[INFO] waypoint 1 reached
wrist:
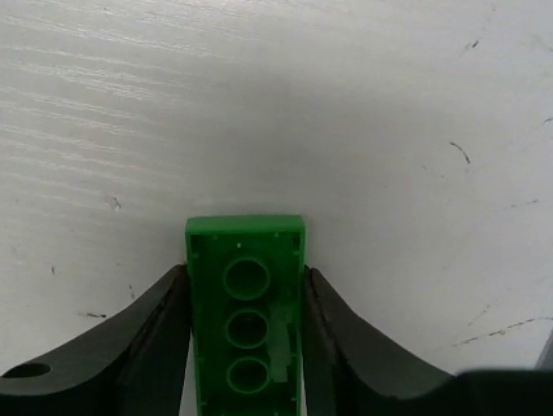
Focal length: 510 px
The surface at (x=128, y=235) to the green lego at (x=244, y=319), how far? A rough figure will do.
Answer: roughly 0.04 m
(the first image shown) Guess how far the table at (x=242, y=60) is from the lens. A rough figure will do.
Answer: roughly 0.13 m
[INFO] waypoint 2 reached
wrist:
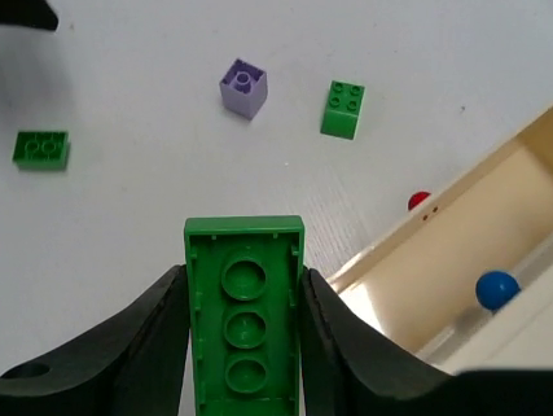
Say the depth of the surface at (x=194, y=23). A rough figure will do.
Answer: roughly 0.53 m
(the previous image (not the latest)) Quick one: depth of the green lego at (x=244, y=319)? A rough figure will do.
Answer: roughly 0.14 m
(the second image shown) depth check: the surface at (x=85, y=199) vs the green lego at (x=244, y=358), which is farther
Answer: the surface at (x=85, y=199)
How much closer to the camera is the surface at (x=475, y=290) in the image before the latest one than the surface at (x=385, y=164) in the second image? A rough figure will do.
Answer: 0.32 m
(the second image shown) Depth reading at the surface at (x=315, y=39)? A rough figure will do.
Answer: roughly 0.52 m
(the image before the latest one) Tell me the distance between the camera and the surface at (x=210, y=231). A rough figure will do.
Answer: roughly 0.13 m
